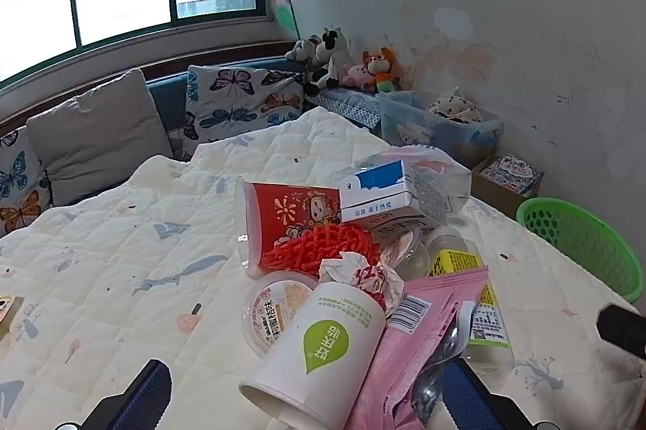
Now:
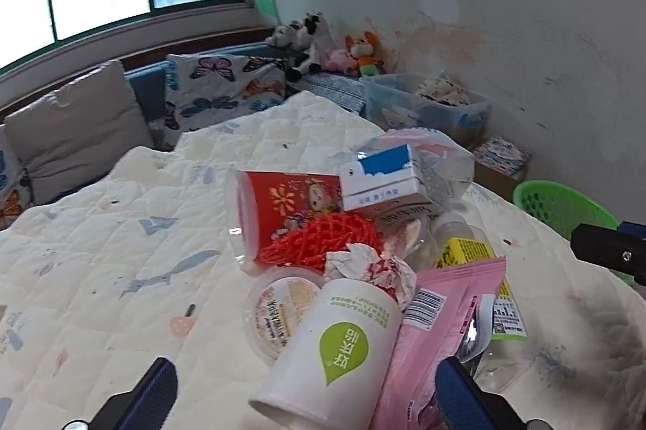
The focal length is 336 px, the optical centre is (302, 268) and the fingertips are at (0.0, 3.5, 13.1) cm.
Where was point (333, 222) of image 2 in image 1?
[330, 231]
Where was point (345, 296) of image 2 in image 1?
[331, 297]
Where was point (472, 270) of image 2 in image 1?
[458, 279]
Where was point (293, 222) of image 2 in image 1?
[294, 231]
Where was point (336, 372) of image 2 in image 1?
[316, 362]
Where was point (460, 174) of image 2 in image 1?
[458, 190]
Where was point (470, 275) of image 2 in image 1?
[455, 284]
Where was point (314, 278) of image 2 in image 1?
[309, 282]
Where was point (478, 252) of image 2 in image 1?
[467, 263]
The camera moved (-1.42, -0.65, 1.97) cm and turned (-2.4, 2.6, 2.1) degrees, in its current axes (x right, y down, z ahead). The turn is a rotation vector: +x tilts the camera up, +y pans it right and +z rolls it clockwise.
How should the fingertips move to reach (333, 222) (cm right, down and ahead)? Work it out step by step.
Match in image 1: (330, 231)
Lens distortion: small
Corrected for the turn = (330, 231) rotated by (2.4, -2.6, -2.1) degrees = (313, 216)
Parallax in x = 313 - 333 = -20 px
Pixels from centre = 313 - 302 = 11 px
Depth = (focal length * move right - pixels from centre * move ahead) / parallax = (336 * (-1.42) - 11 * 1.97) / (-20) = (-477.12 - 21.67) / (-20) = -498.79 / (-20) = 24.9 cm
Right of the camera = (x - centre x) * depth / focal length = (333 - 302) * 24.9 / 336 = 2.3 cm
Down from the camera = (y - centre y) * depth / focal length = (222 - 268) * 24.9 / 336 = -3.4 cm
Offset = (right, down, depth) - fingertips = (2.3, -3.4, 24.9) - (0.0, 3.5, 13.1) = (2.3, -6.9, 11.8) cm
Between the fingers? no
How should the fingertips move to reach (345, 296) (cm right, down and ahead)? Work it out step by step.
Match in image 1: (331, 297)
Lens distortion: small
Corrected for the turn = (331, 297) rotated by (2.4, -2.6, -2.1) degrees = (316, 282)
Parallax in x = 316 - 345 = -29 px
Pixels from centre = 316 - 302 = 14 px
Depth = (focal length * move right - pixels from centre * move ahead) / parallax = (336 * (-1.42) - 14 * 1.97) / (-29) = (-477.12 - 27.58) / (-29) = -504.7 / (-29) = 17.4 cm
Right of the camera = (x - centre x) * depth / focal length = (345 - 302) * 17.4 / 336 = 2.2 cm
Down from the camera = (y - centre y) * depth / focal length = (296 - 268) * 17.4 / 336 = 1.4 cm
Offset = (right, down, depth) - fingertips = (2.2, 1.4, 17.4) - (0.0, 3.5, 13.1) = (2.2, -2.1, 4.3) cm
Between the fingers? no
